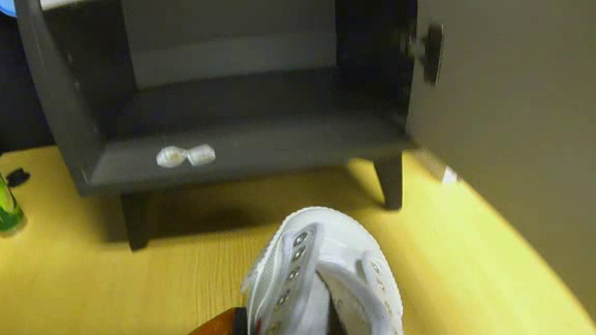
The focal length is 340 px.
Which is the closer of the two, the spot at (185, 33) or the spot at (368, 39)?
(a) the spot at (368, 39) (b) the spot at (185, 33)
(a) the spot at (368, 39)
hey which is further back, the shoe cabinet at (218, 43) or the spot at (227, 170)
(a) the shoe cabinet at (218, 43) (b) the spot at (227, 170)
(a) the shoe cabinet at (218, 43)
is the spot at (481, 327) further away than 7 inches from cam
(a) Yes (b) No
(a) Yes
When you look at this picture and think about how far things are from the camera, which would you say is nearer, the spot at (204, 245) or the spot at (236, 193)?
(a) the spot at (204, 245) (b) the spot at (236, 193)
(a) the spot at (204, 245)
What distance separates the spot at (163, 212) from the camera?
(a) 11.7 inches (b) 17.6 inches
(b) 17.6 inches
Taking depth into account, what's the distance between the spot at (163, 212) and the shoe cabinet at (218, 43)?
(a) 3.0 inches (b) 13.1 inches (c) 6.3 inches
(b) 13.1 inches
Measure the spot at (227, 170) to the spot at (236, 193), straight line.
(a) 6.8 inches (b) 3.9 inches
(a) 6.8 inches
